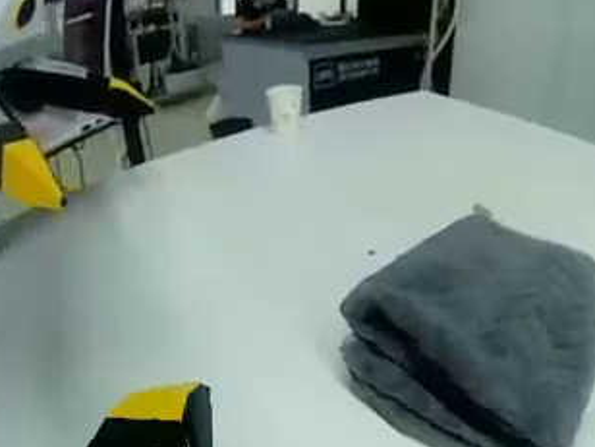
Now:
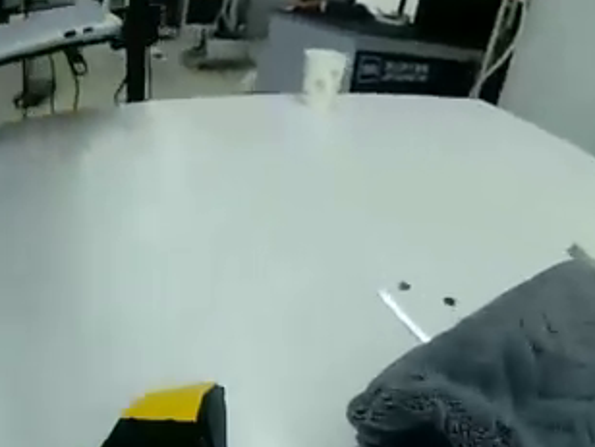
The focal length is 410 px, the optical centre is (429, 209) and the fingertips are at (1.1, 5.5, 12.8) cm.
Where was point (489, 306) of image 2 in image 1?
[411, 250]
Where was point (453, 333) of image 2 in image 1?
[391, 266]
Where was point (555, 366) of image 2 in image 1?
[449, 274]
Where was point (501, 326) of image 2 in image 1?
[418, 257]
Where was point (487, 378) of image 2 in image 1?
[409, 284]
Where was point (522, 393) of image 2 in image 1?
[429, 290]
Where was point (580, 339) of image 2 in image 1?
[467, 257]
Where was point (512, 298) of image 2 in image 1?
[427, 243]
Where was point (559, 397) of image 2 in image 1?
[450, 290]
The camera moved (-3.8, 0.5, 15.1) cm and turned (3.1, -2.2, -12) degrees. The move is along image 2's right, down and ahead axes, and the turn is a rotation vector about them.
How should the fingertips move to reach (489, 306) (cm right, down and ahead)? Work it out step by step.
Match in image 1: (411, 250)
Lens distortion: small
Without the rotation = (411, 250) rotated by (-3.1, 2.2, 12) degrees = (416, 269)
Parallax in x = 416 - 489 = -73 px
Pixels from centre = 416 - 429 = -13 px
Depth = (focal length × move right - pixels from centre × move ahead) / parallax = (410 × (-3.8) - (-13) × 15.1) / (-73) = (-1558 - (-196.3)) / (-73) = -1361.7 / (-73) = 18.7 cm
Right of the camera = (x - centre x) × depth / focal length = (489 - 429) × 18.7 / 410 = 2.7 cm
Down from the camera = (y - centre y) × depth / focal length = (306 - 209) × 18.7 / 410 = 4.4 cm
Offset = (right, down, depth) - fingertips = (2.7, 4.4, 18.7) - (1.1, 5.5, 12.8) = (1.6, -1.1, 5.9) cm
Would closing now pinch that exact spot? no
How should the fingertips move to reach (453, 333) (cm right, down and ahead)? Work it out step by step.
Match in image 1: (391, 266)
Lens distortion: small
Without the rotation = (391, 266) rotated by (-3.1, 2.2, 12) degrees = (393, 281)
Parallax in x = 393 - 453 = -60 px
Pixels from centre = 393 - 429 = -36 px
Depth = (focal length × move right - pixels from centre × move ahead) / parallax = (410 × (-3.8) - (-36) × 15.1) / (-60) = (-1558 - (-543.6)) / (-60) = -1014.4 / (-60) = 16.9 cm
Right of the camera ≈ 1.0 cm
Down from the camera ≈ 5.3 cm
Offset = (right, down, depth) - fingertips = (1.0, 5.3, 16.9) - (1.1, 5.5, 12.8) = (-0.1, -0.2, 4.1) cm
Would closing now pinch that exact spot? no
